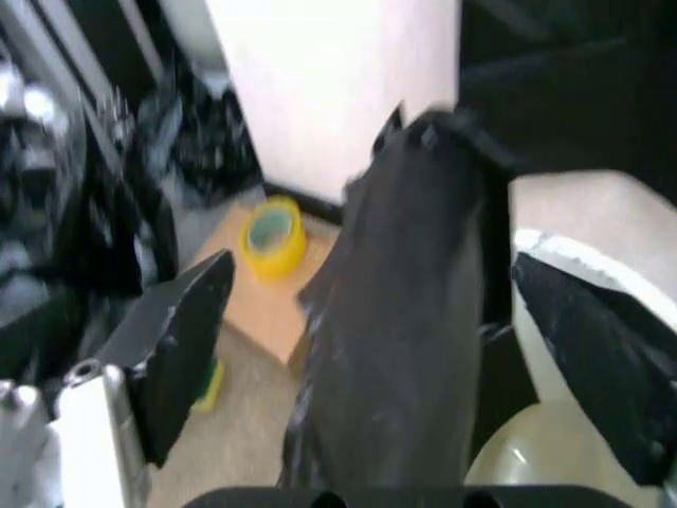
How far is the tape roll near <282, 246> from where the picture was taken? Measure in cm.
Somewhere near 59.9 centimetres.
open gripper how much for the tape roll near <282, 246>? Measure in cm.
11.7 centimetres
